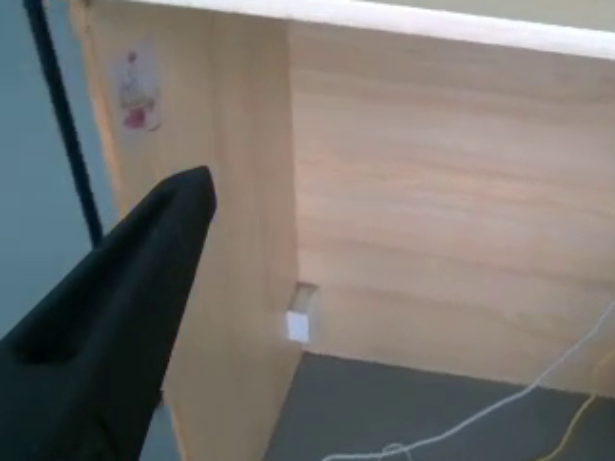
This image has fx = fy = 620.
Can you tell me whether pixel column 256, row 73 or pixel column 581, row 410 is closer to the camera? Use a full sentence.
Looking at pixel column 256, row 73 and pixel column 581, row 410, the camera sits closer to pixel column 256, row 73.
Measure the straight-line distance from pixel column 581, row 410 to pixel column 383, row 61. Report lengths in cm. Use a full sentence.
Pixel column 581, row 410 and pixel column 383, row 61 sit about 74.1 cm from each other.
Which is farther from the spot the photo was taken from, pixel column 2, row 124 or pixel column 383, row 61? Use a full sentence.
Seen from the camera, of pixel column 2, row 124 and pixel column 383, row 61 the further one is pixel column 2, row 124.
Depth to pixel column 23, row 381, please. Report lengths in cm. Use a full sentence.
From where the picture was taken, pixel column 23, row 381 is about 8.3 cm away.
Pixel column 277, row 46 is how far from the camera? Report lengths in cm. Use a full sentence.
Seen from the camera, pixel column 277, row 46 lies at a depth of 85.5 cm.
